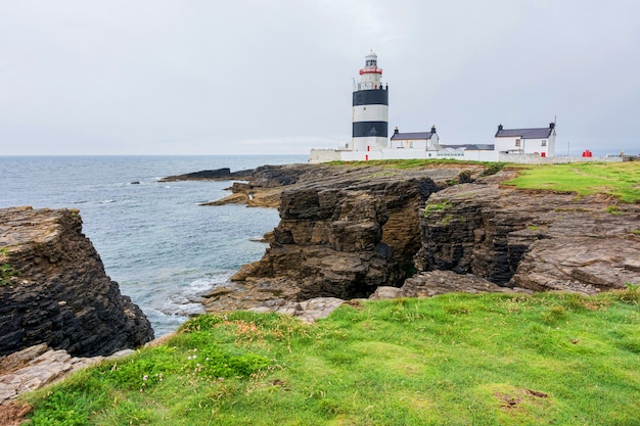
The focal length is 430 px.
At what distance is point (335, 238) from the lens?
28797mm

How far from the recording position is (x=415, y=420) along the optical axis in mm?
6816

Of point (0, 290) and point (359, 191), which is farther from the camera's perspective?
point (359, 191)

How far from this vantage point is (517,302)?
39.3 feet

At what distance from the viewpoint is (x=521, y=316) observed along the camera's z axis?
36.0 ft

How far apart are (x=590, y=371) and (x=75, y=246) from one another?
1578cm

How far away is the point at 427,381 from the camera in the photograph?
7.90m

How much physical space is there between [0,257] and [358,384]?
10947 mm

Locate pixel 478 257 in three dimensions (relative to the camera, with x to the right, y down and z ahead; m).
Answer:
(7.62, 2.16, 20.83)

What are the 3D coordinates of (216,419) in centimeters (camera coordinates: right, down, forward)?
(-166, 330, 695)

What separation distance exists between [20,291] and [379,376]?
33.1 ft

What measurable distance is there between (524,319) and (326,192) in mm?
22147

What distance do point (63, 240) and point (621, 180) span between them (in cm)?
2833

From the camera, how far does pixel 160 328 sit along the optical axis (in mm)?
22969

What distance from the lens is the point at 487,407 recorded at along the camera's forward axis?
714 cm

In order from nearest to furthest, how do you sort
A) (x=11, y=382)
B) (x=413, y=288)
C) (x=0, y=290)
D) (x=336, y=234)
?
1. (x=11, y=382)
2. (x=0, y=290)
3. (x=413, y=288)
4. (x=336, y=234)

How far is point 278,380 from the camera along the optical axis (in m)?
8.12

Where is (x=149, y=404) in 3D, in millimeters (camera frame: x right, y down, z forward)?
(-2917, 3276, 7441)

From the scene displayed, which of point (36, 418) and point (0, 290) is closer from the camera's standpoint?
point (36, 418)

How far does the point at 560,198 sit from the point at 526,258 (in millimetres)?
7655

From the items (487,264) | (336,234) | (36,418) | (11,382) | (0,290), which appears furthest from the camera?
(336,234)

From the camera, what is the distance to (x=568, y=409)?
712cm
